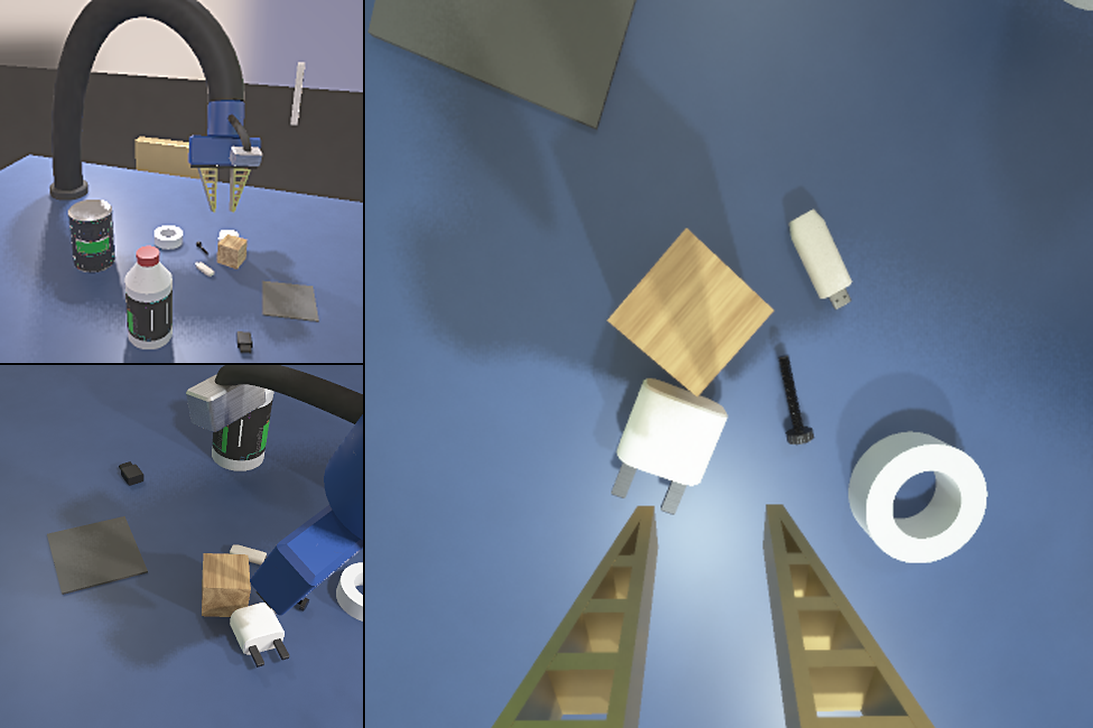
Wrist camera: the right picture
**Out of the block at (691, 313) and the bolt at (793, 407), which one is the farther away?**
the bolt

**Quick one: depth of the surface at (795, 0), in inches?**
approx. 7.1 in

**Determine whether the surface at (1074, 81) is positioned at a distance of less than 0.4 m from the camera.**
yes

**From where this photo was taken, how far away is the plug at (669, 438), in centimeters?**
approx. 16.9 cm

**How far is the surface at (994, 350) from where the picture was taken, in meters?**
approx. 0.212 m

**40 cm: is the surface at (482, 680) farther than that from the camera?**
no

